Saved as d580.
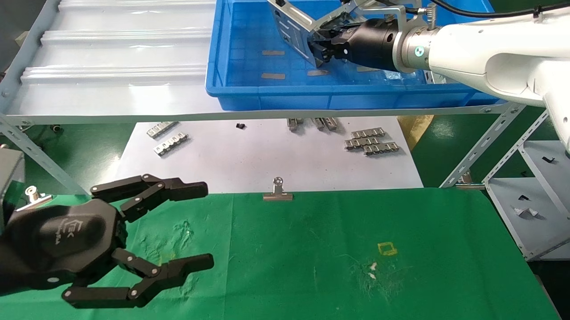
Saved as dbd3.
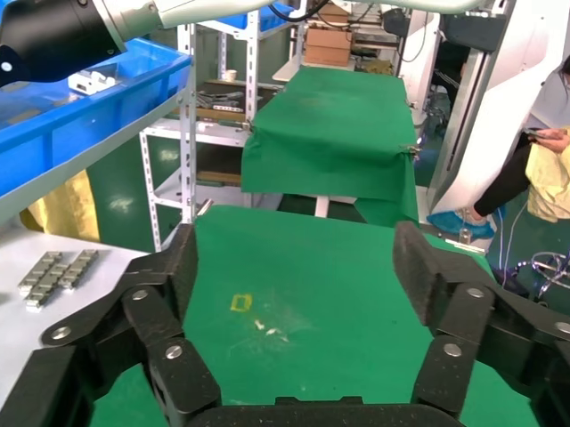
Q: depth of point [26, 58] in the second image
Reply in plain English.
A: The camera sees point [26, 58] in the second image at a depth of 30.8 cm.
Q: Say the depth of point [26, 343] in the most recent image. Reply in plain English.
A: Point [26, 343] in the most recent image appears at a camera distance of 53.5 cm.
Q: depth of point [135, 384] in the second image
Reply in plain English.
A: The camera depth at point [135, 384] in the second image is 40.2 cm.
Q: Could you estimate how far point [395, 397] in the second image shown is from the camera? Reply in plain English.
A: Point [395, 397] in the second image shown is at a depth of 44.7 cm.
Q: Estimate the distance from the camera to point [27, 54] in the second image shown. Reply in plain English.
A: The distance between the camera and point [27, 54] in the second image shown comes out to 30.7 cm.
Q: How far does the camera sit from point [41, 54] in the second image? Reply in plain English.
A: Seen from the camera, point [41, 54] in the second image lies at a depth of 31.1 cm.
